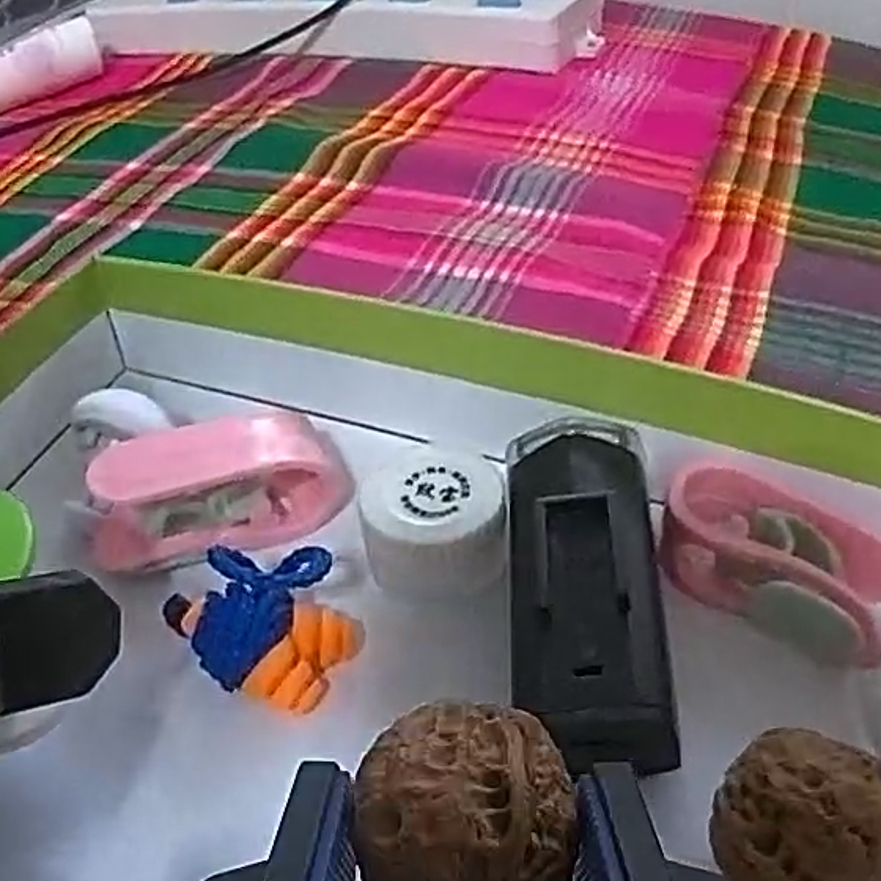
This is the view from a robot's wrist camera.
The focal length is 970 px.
For a person standing where the camera is and facing the same way, which hand, left or right, is nearer to the pink clip? Answer: left
If the pink clip were knocked straight sideways toward the farther of the photo's left and right edges, which edge would it head for, right or left? Answer: right
If you slide a sheet of paper down over the printed photo from its top edge, which of the brown walnut or the white cap near <439, 526> gets hidden first? Answer: the white cap
Turning the image 90 degrees counterclockwise, in which half would the black case near <589, 597> land, bottom or top? Answer: top
With image rows numbered from the top starting at zero, is the row number of the brown walnut larger than that of the pink clip? Answer: yes
